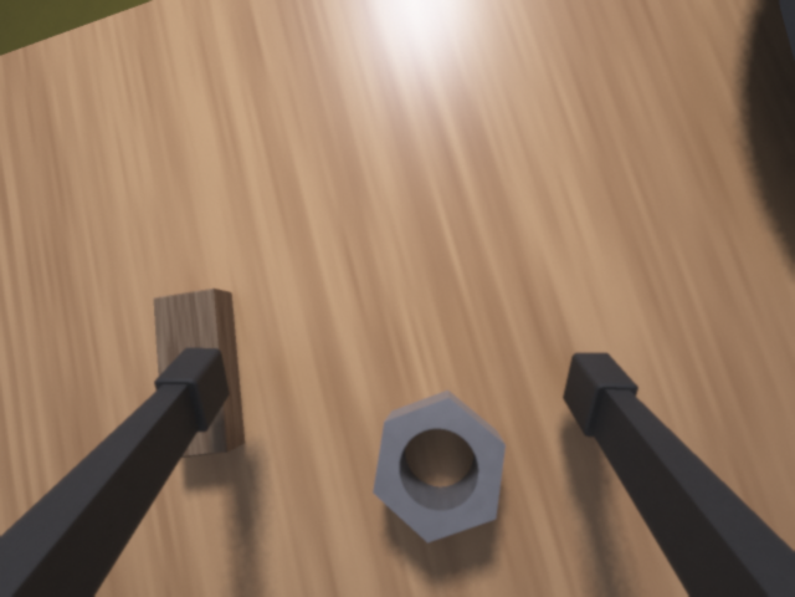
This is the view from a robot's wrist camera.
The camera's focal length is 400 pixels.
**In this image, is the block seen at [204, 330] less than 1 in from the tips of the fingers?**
No.

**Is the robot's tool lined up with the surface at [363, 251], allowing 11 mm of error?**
No.

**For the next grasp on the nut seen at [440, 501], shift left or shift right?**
Right.

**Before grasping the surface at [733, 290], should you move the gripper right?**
Yes.

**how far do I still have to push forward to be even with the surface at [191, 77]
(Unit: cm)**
7.4 cm.

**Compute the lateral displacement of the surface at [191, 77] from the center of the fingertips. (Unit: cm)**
Left by 7.4 cm.

